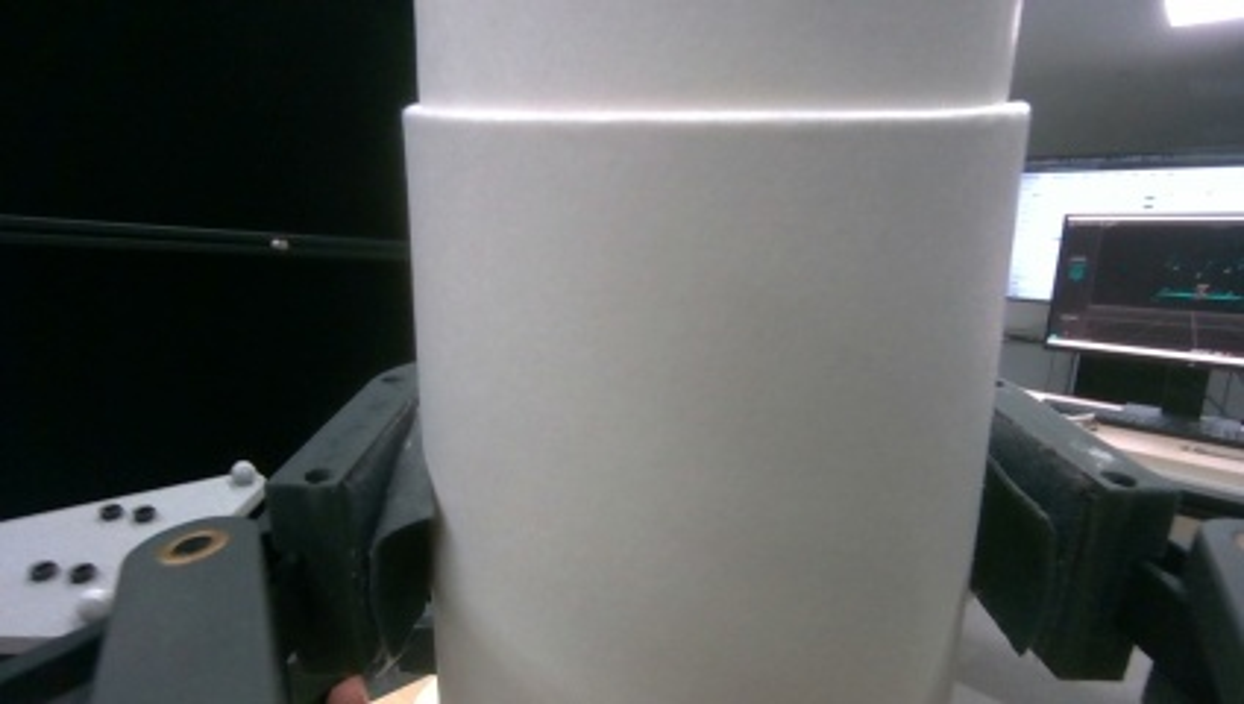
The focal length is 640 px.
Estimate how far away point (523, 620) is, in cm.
6.3
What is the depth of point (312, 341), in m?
1.144
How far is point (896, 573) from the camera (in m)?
0.061
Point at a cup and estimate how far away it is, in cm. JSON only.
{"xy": [711, 397], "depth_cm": 5.3}
